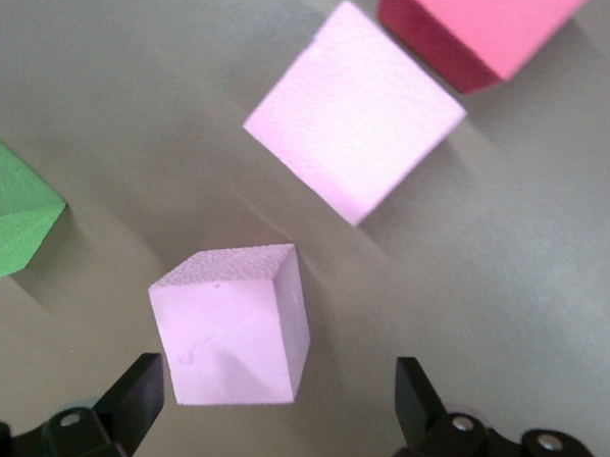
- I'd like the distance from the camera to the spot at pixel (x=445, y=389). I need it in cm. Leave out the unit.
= 23.8
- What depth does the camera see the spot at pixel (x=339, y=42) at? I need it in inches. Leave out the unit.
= 5.6
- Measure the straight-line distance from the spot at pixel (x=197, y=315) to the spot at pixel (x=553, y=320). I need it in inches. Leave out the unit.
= 7.6
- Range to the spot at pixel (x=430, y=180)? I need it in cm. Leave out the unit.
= 21.0
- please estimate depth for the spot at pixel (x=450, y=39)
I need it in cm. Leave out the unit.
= 14.6
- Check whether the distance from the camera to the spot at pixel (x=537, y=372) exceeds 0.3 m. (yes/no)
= no
